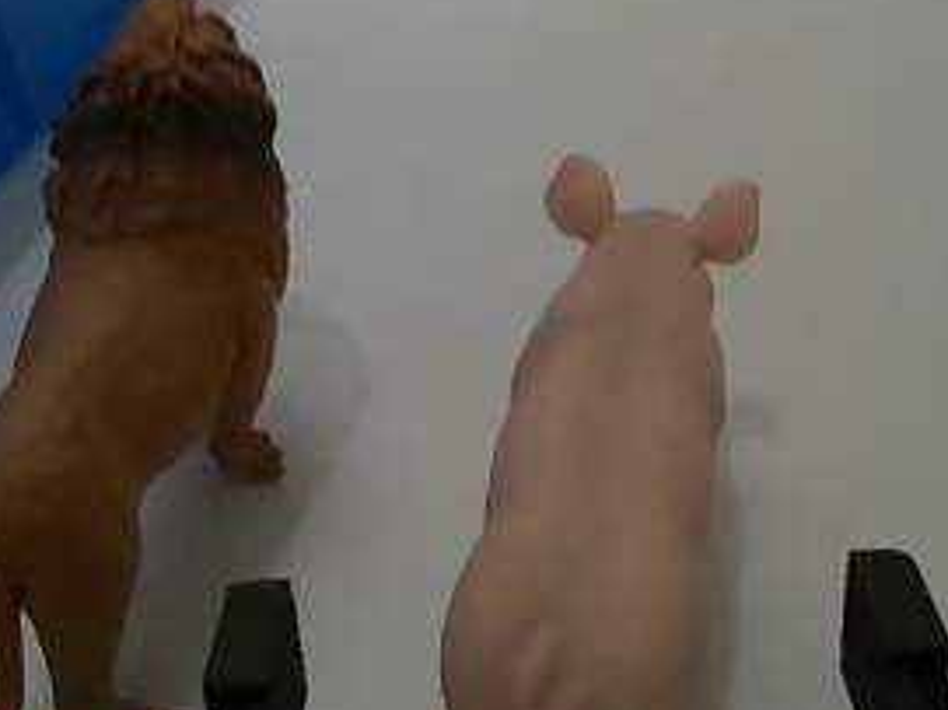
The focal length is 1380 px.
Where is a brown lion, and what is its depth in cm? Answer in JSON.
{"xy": [145, 351], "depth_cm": 17.5}
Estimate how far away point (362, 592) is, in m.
0.207
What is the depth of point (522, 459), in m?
0.166
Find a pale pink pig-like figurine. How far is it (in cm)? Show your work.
Pixel: (582, 603)
Edges: (492, 491), (709, 526)
Span in pixels = √((709 − 492)² + (526 − 491)²) = 220 px
Real span ≈ 2.6 cm
Distance = focal length × real span / span in pixels = 1380 × 2.6 / 220 = 16.3 cm
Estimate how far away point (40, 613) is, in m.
0.165
